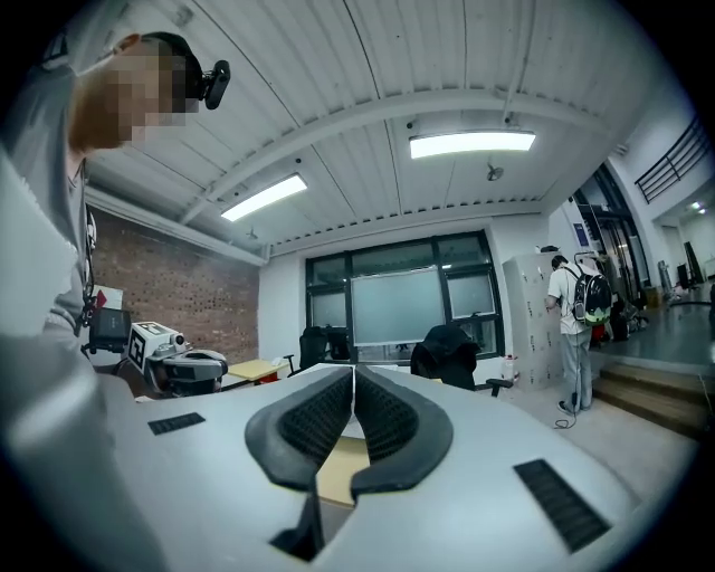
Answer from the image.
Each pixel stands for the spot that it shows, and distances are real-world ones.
How far are point column 385, row 225 and point column 295, row 182 from each other?
=> ~1.75 m
Depth-wise, point column 385, row 225 or point column 295, row 182: which comes first?
=> Point column 295, row 182 is nearer.
How much distance lies between point column 372, row 137 and point column 340, row 179, point to point?
=> I'd say 0.66 m.
